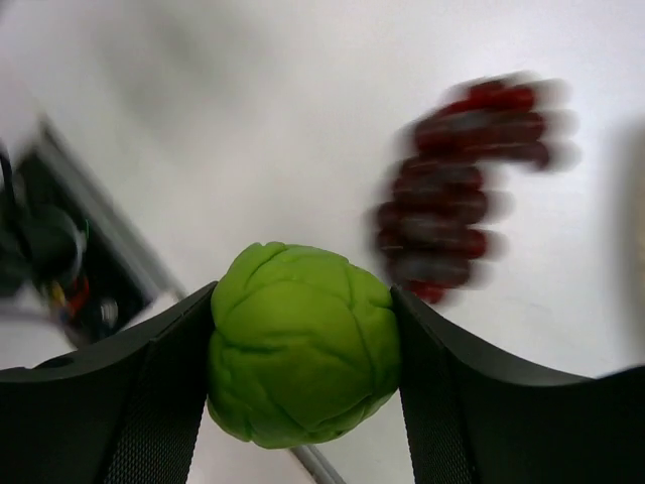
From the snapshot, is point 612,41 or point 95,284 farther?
point 95,284

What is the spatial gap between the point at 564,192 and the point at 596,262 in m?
0.05

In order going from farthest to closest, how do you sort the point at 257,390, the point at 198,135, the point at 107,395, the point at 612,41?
the point at 198,135
the point at 612,41
the point at 257,390
the point at 107,395

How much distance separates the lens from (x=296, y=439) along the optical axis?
11.2 centimetres

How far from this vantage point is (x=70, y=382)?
0.06 metres

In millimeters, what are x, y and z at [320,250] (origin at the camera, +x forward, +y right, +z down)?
(131, -1, 1)

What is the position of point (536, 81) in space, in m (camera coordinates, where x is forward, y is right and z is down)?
(0.279, 0.153, -0.119)

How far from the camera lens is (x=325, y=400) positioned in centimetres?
10.5

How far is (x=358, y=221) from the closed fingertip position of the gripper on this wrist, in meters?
0.18

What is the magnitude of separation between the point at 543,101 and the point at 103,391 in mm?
315

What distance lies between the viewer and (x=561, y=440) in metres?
0.05

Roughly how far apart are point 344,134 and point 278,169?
0.204ft

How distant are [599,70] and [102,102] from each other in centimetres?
41.9

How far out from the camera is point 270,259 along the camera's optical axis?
0.405ft

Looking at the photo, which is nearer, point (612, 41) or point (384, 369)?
point (384, 369)

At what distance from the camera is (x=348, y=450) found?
33.4 cm

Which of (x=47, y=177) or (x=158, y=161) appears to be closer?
(x=158, y=161)

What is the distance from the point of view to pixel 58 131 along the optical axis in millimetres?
394

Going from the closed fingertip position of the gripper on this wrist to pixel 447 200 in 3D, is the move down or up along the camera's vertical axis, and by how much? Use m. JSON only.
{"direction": "up", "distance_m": 0.050}

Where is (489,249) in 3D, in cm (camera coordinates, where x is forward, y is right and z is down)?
(28.9, 12.2, 0.1)

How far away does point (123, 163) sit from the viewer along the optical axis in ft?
1.23

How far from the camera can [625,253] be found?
0.889ft

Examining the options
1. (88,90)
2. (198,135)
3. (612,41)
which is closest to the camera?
(612,41)

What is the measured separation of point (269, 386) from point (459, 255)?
203 mm

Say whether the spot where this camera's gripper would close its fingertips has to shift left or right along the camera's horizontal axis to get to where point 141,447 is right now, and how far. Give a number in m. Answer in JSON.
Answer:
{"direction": "left", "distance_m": 0.032}

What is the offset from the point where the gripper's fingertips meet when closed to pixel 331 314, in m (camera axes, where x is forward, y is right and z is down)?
(-0.040, 0.009, 0.002)
